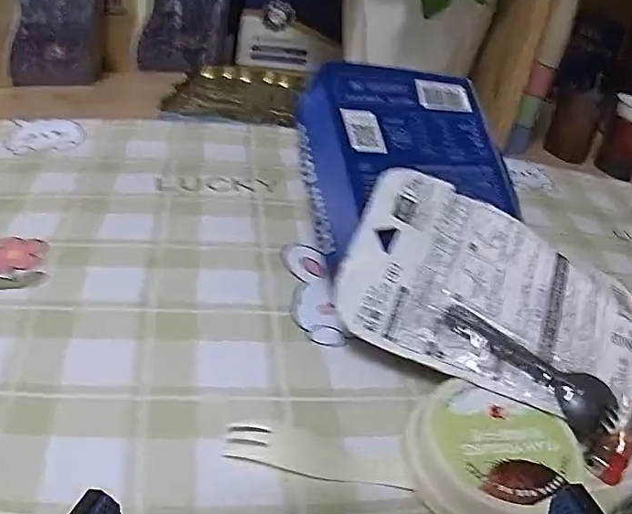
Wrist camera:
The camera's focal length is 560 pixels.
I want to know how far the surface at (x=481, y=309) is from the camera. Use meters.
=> 0.274
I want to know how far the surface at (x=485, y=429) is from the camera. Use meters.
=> 0.230
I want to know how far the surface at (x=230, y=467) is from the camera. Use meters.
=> 0.218
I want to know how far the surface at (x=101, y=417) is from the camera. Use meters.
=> 0.227
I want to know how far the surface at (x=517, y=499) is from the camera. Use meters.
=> 0.199
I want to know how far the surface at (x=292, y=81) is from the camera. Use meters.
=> 0.761
